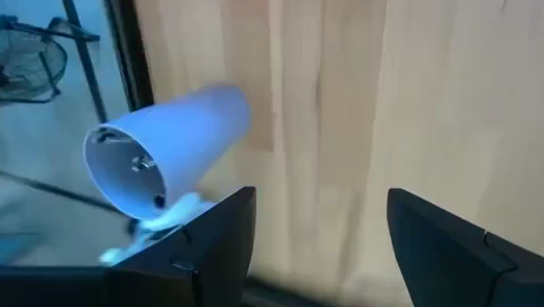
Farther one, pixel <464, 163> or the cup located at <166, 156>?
Pixel <464, 163>.
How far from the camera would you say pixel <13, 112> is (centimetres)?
216.3 centimetres.
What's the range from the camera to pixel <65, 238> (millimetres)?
2665 millimetres.
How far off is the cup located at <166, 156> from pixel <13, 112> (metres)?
2.492 metres.
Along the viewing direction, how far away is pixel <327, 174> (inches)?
12.6 inches.
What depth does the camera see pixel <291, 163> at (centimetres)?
33.2 centimetres.
